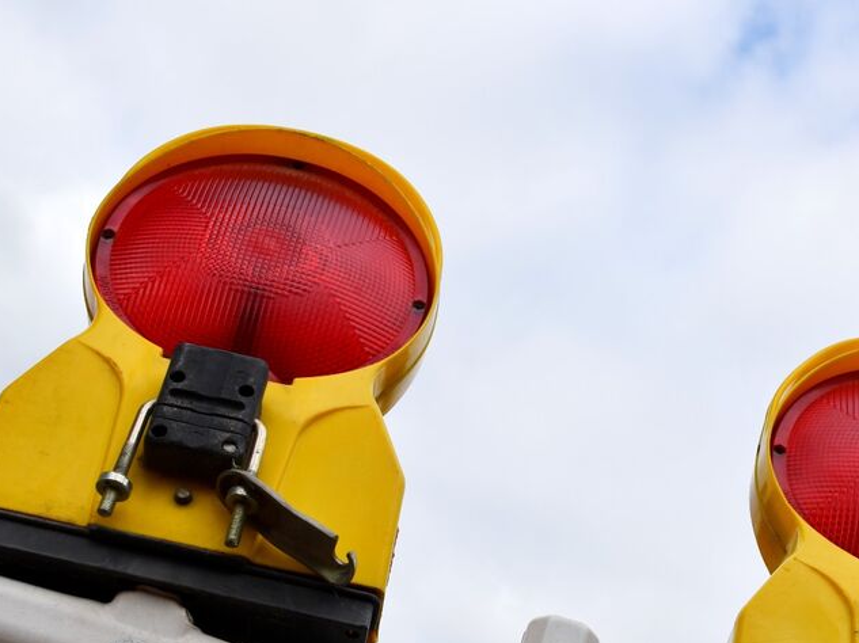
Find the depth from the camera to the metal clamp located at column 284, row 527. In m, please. 1.051 meters
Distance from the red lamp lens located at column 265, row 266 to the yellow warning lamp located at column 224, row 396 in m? 0.113 meters
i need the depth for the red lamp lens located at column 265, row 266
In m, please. 1.173 meters
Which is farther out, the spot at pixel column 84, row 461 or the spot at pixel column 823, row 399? The spot at pixel column 823, row 399
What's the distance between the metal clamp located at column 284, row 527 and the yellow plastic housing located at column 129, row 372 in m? 0.136 meters
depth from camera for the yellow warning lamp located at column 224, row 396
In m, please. 1.092 meters
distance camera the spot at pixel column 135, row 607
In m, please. 1.040 meters
